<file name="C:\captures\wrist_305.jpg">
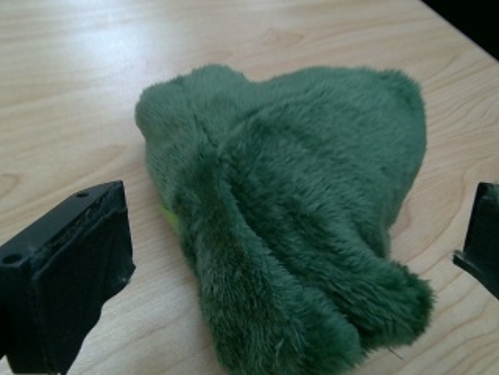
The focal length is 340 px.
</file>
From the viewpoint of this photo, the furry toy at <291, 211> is 93 mm away.
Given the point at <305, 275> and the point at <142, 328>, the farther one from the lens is the point at <142, 328>.
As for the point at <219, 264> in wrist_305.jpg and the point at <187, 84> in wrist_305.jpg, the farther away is the point at <187, 84> in wrist_305.jpg.
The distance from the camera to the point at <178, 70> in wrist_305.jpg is 226 mm.
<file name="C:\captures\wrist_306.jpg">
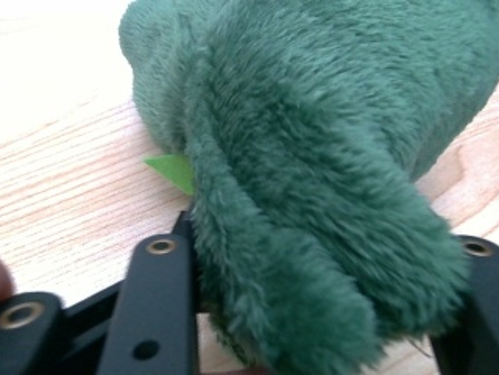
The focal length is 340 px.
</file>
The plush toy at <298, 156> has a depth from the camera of 65 mm.
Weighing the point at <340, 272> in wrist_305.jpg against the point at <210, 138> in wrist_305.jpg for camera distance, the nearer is the point at <340, 272> in wrist_305.jpg.
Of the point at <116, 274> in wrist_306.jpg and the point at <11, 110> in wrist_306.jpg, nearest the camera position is the point at <116, 274> in wrist_306.jpg.
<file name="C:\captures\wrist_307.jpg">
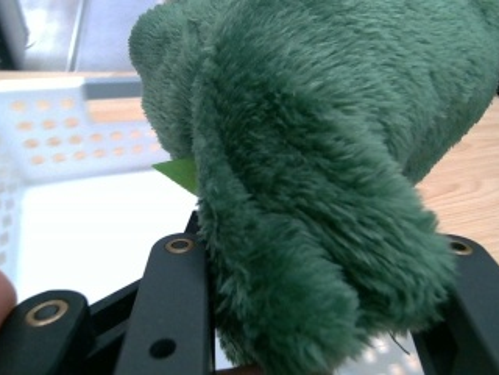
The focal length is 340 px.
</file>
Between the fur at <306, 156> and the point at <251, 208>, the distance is 15 mm.
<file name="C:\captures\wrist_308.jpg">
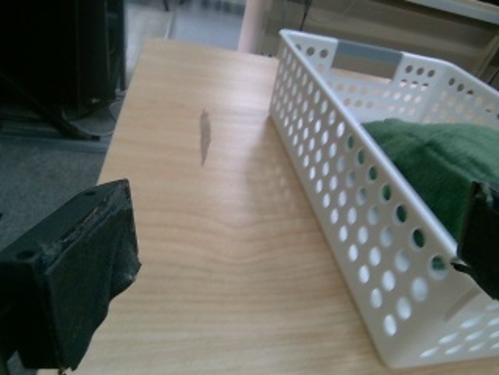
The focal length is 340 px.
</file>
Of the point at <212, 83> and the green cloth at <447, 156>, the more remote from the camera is the point at <212, 83>.
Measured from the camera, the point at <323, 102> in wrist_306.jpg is 63 mm away.
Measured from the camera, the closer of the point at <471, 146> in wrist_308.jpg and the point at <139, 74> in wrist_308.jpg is the point at <471, 146> in wrist_308.jpg.
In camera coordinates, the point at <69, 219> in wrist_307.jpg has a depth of 261 mm.
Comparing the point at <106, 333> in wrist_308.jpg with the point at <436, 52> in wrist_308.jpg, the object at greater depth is the point at <436, 52> in wrist_308.jpg.
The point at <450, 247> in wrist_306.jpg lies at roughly 61 mm from the camera.
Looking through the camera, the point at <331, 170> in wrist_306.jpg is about 62 mm away.
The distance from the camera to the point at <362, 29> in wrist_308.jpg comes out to 1518 mm.
